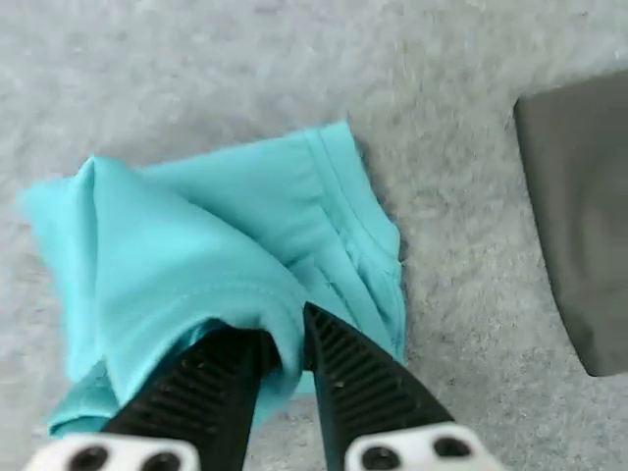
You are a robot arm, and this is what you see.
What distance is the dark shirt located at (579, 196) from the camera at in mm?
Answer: 232 mm
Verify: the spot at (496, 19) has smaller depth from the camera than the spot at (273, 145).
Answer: no
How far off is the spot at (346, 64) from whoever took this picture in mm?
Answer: 234 mm
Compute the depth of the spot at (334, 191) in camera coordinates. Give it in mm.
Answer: 212 mm
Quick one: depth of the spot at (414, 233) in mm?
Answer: 237 mm
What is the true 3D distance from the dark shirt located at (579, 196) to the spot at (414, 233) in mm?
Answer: 86 mm
